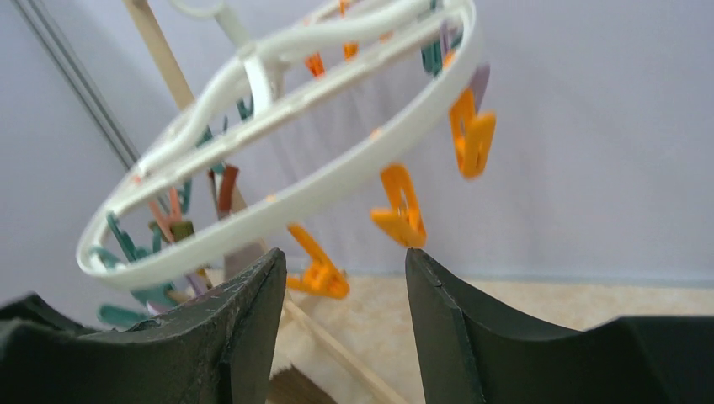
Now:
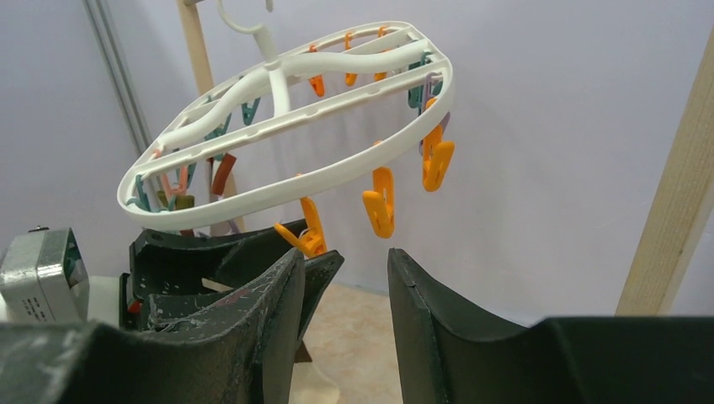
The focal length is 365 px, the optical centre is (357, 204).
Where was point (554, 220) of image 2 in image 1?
[607, 159]
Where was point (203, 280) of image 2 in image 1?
hidden
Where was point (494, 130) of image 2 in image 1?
[520, 72]
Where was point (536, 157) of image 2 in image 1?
[576, 92]
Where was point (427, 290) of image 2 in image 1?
on the gripper
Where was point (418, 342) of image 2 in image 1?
on the gripper
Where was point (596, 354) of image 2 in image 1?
on the gripper
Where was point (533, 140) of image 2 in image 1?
[569, 72]
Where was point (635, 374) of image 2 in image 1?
on the gripper
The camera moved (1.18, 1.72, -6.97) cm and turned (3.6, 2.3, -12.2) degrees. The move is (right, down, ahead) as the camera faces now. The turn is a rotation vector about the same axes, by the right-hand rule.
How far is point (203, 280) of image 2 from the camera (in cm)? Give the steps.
Same point in image 1: hidden, so can't triangulate
Estimated depth ≈ 25.3 cm
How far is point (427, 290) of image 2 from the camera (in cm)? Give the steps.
Same point in image 1: it moves with the camera, so can't triangulate
Estimated depth ≈ 9.8 cm
